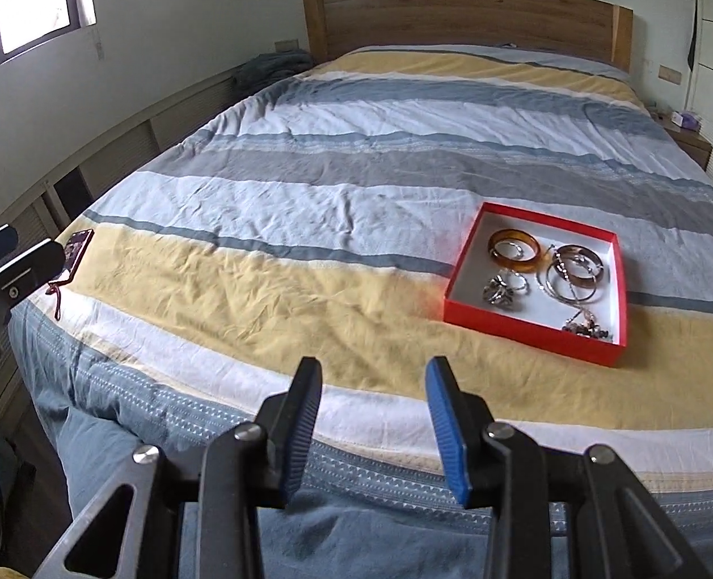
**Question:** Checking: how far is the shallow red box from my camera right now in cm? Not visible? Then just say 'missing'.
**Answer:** approx. 31.6 cm

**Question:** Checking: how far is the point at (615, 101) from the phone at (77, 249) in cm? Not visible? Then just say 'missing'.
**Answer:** approx. 182.9 cm

